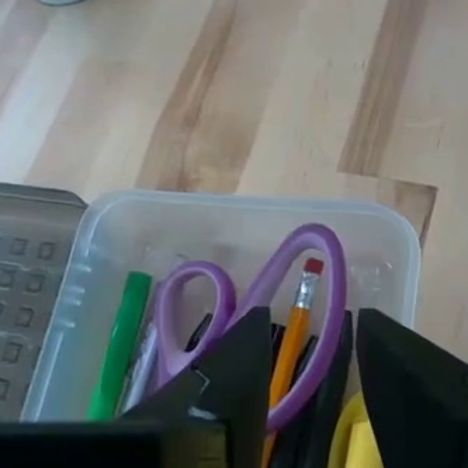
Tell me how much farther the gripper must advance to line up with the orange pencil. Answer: Estimated 2.2 inches.
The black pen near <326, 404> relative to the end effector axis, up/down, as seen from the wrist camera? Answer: Moving 2.1 inches down aligns it.
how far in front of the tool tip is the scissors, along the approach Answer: 2.6 inches along the approach axis.
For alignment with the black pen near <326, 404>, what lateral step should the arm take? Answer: Close to 0.4 inches to the right.
